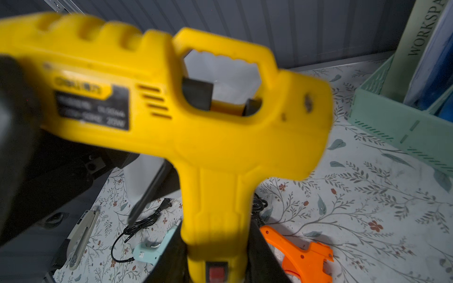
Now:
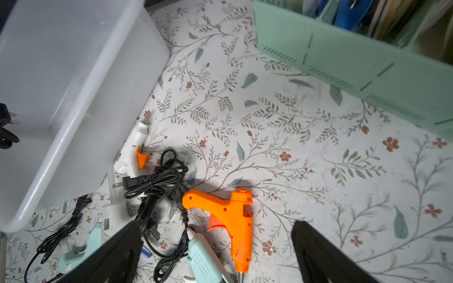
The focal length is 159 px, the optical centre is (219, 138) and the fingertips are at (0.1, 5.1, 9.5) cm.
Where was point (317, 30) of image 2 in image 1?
[424, 119]
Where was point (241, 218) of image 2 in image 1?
[321, 273]
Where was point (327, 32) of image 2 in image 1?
[435, 122]
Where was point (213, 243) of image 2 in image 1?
out of view
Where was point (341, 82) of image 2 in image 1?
[449, 169]
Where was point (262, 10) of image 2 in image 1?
[364, 95]
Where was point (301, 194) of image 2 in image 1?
[396, 275]
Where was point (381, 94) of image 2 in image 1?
out of view
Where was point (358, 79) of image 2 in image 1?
out of view
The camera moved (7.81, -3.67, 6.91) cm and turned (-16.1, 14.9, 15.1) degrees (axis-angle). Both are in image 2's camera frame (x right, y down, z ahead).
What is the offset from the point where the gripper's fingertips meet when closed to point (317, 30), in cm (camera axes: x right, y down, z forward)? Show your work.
Match in image 1: (424, 119)
Lens distortion: small
Corrected for the turn = (424, 119) rotated by (16.1, -14.9, -15.1) degrees = (340, 40)
Shift in x = 340 − 317 = 23 px
Pixels from centre = 340 − 219 = 121 px
Depth = (focal length × move right − pixels from centre × move ahead) ÷ shift = (159 × 7.81 − 121 × 6.91) ÷ 23 = (1241.79 − 836.11) ÷ 23 = 405.68 ÷ 23 = 17.6 cm
Right of the camera ≈ 10.9 cm
Down from the camera ≈ -11.2 cm
From the fingertips = (right, down, depth) − fingertips = (10.9, -11.2, 17.6) − (0.1, 5.1, 9.5) = (10.8, -16.3, 8.1) cm
Would closing now pinch that exact spot? no
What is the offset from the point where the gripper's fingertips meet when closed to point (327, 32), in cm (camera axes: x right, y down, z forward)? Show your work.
Match in image 1: (435, 122)
Lens distortion: small
Corrected for the turn = (435, 122) rotated by (16.1, -14.9, -15.1) degrees = (347, 41)
Shift in x = 347 − 327 = 20 px
Pixels from centre = 347 − 219 = 128 px
Depth = (focal length × move right − pixels from centre × move ahead) ÷ shift = (159 × 7.81 − 128 × 6.91) ÷ 20 = (1241.79 − 884.48) ÷ 20 = 357.31 ÷ 20 = 17.9 cm
Right of the camera ≈ 12.3 cm
Down from the camera ≈ -11.3 cm
From the fingertips = (right, down, depth) − fingertips = (12.3, -11.3, 17.9) − (0.1, 5.1, 9.5) = (12.2, -16.4, 8.4) cm
Would closing now pinch that exact spot? no
